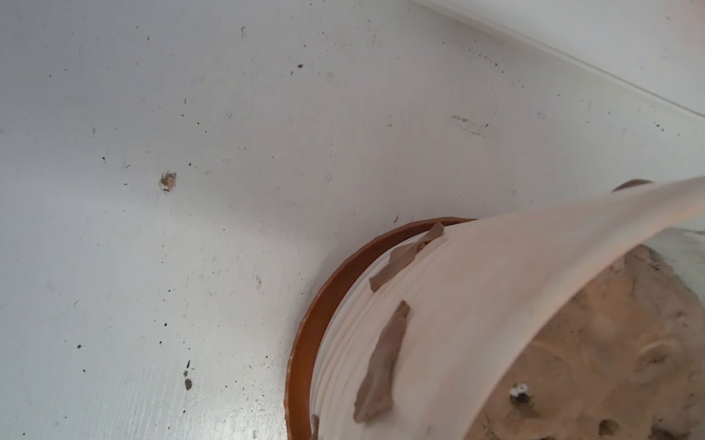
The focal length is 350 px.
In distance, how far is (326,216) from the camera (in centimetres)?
21.0

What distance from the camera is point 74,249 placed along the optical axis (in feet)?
0.611

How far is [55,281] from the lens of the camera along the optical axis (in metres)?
0.184

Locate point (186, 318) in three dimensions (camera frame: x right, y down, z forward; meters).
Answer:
(-0.100, 0.056, 0.198)

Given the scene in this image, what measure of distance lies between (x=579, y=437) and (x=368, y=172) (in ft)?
0.508

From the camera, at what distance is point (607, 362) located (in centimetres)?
13.3

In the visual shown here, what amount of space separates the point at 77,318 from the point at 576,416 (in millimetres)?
250

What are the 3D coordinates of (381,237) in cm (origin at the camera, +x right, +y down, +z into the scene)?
(1.7, 1.1, 21.3)

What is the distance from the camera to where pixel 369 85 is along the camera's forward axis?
0.717 ft

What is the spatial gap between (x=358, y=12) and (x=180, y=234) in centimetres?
16.0

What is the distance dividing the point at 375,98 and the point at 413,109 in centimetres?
2.5

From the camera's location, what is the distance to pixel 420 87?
0.227m

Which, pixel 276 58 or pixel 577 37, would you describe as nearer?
pixel 276 58

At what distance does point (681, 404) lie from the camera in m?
0.135

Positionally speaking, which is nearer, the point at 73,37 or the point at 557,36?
the point at 73,37

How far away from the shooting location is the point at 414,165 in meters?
0.225

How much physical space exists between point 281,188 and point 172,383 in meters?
0.130

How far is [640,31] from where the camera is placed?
27.1cm

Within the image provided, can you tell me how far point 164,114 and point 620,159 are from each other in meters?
0.303

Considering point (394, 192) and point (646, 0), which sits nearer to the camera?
point (394, 192)

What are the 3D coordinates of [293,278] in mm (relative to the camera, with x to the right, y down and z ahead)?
(-36, 34, 210)
